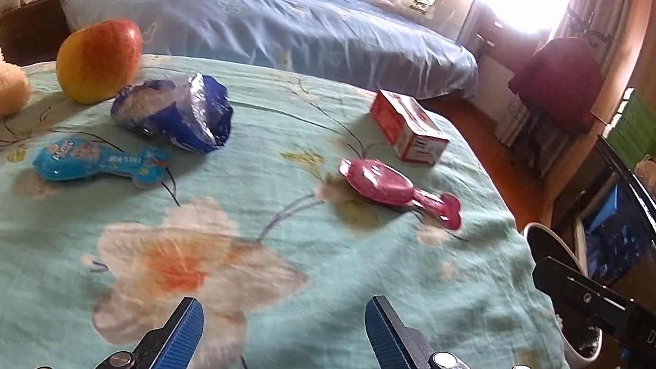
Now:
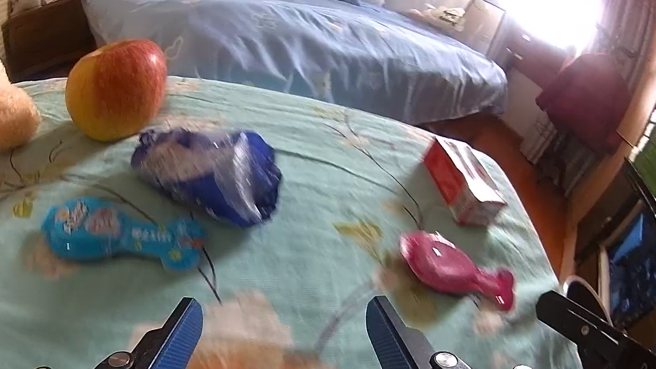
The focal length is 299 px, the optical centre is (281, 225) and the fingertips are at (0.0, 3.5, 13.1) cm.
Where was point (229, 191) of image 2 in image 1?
[187, 115]
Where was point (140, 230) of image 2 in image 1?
[116, 157]
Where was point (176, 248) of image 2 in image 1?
[144, 166]
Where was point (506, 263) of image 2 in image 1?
[452, 193]
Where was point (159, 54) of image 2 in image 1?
[136, 30]
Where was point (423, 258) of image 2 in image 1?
[361, 175]
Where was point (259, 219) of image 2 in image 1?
[214, 143]
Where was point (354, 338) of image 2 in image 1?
[295, 232]
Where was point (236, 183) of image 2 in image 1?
[193, 109]
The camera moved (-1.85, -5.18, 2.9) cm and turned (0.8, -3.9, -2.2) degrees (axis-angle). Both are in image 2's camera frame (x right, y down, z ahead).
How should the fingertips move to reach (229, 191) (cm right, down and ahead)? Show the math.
Match in image 1: (187, 115)
Lens distortion: too large to triangulate
Estimated depth ≈ 14.9 cm
Right of the camera = (x - centre x) · depth / focal length = (229 - 281) · 14.9 / 299 = -2.6 cm
Down from the camera = (y - centre y) · depth / focal length = (191 - 225) · 14.9 / 299 = -1.7 cm
From the fingertips = (right, down, depth) - fingertips = (-2.6, -1.7, 14.9) - (0.0, 3.5, 13.1) = (-2.6, -5.2, 1.8) cm
Is that point where the fingertips would close? no
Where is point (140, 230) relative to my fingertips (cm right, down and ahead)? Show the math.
Match in image 1: (116, 157)
Lens distortion: too large to triangulate
Estimated depth ≈ 15.9 cm
Right of the camera ≈ -8.1 cm
Down from the camera ≈ 0.3 cm
From the fingertips = (right, down, depth) - fingertips = (-8.1, 0.3, 15.9) - (0.0, 3.5, 13.1) = (-8.1, -3.2, 2.8) cm
Is that point where the fingertips would close? no
